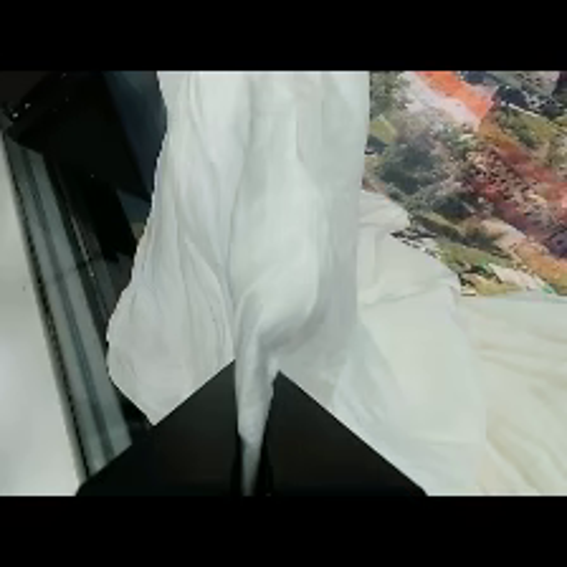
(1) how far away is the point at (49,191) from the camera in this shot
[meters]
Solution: 0.651 metres.
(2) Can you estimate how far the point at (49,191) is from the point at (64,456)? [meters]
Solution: 0.329 metres.
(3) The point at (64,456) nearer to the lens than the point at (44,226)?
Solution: Yes.
